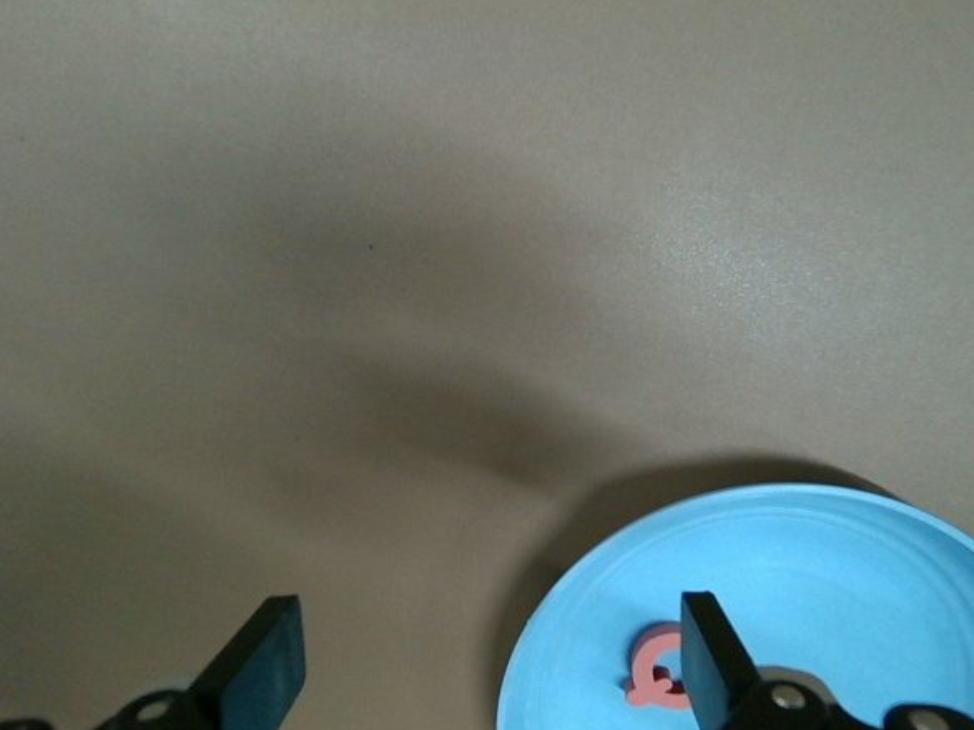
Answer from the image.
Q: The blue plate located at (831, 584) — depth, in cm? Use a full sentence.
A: From the lens, the blue plate located at (831, 584) is about 22.8 centimetres away.
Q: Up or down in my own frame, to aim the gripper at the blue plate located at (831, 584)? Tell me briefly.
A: Move the gripper down.
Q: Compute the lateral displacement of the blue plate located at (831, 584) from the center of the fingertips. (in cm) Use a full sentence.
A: The side offset from the fingertips to the blue plate located at (831, 584) works out to 11.7 centimetres right.
